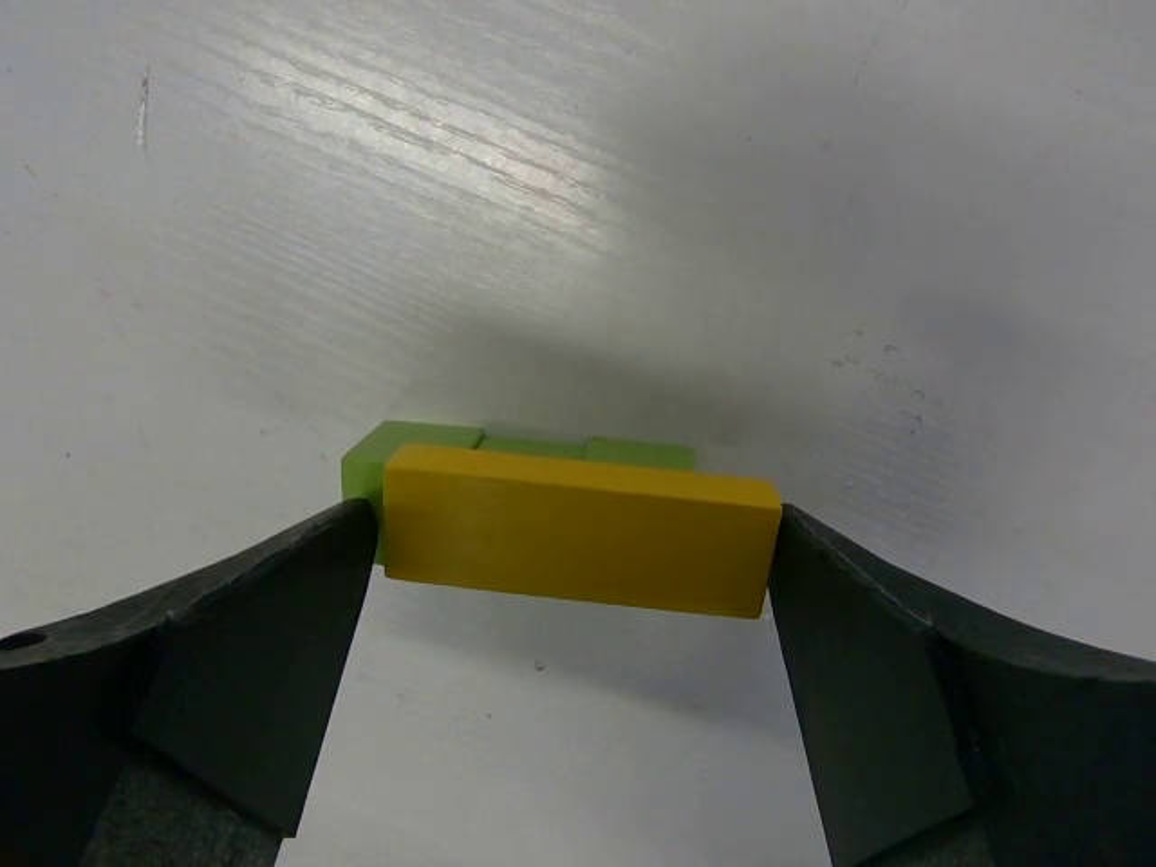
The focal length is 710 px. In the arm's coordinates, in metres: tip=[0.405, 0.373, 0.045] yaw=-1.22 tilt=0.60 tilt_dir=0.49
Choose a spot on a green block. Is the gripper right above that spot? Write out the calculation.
Green block: pixel (627, 447)
Spot straight below the gripper: (566, 519)
Offset right in the picture: about 0.012 m
Offset up in the picture: about 0.009 m
Picture right, in the arm's axes = (cos(yaw), sin(yaw)) = (cos(-1.22), sin(-1.22)) = (0.344, -0.939)
Picture up, in the arm's axes = (-sin(yaw), cos(yaw)) = (0.939, 0.344)
Move = offset right * picture right + offset up * picture up = 0.012 * (0.344, -0.939) + 0.009 * (0.939, 0.344) = (0.013, -0.008) m
Goal = tip + move = (0.405, 0.373) + (0.013, -0.008) = (0.418, 0.365) m
Distance to move = sqrt(0.013^2 + (-0.008)^2) = 0.015 m
Lined up (within 0.02 m)? 0.015 < 0.02, so yes
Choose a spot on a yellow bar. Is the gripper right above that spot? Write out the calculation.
Yellow bar: pixel (616, 533)
Spot straight below the gripper: (566, 519)
Offset right in the picture: about 0.011 m
Offset up in the picture: about 0.001 m
Picture right, in the arm's axes = (cos(yaw), sin(yaw)) = (cos(-1.22), sin(-1.22)) = (0.344, -0.939)
Picture up, in the arm's axes = (-sin(yaw), cos(yaw)) = (0.939, 0.344)
Move = offset right * picture right + offset up * picture up = 0.011 * (0.344, -0.939) + 0.001 * (0.939, 0.344) = (0.005, -0.010) m
Goal = tip + move = (0.405, 0.373) + (0.005, -0.010) = (0.410, 0.363) m
Distance to move = sqrt(0.005^2 + (-0.010)^2) = 0.011 m
Lined up (within 0.02 m)? 0.011 < 0.02, so yes
